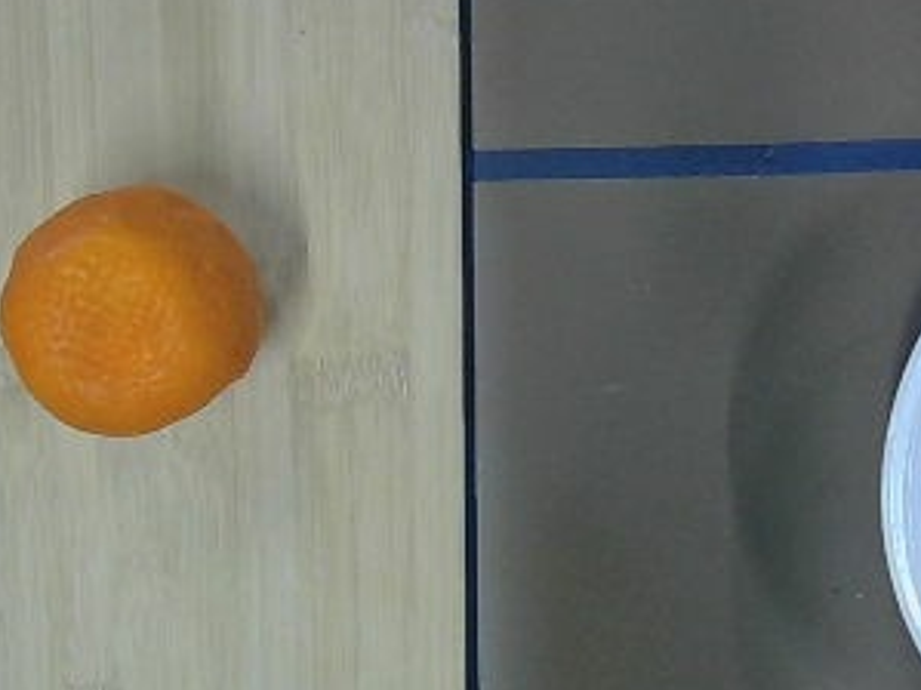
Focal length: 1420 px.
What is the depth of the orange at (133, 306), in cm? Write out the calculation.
True size ≈ 7.2 cm
Opposite edges: (17, 365), (246, 251)
Apparent size = √((246 - 17)² + (365 - 251)²) = 256 px
Distance = focal length × true size / apparent size = 1420 × 7.2 / 256 = 39.9 cm
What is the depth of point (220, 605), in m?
0.475
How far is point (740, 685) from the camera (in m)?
0.490
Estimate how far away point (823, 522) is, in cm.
48.2
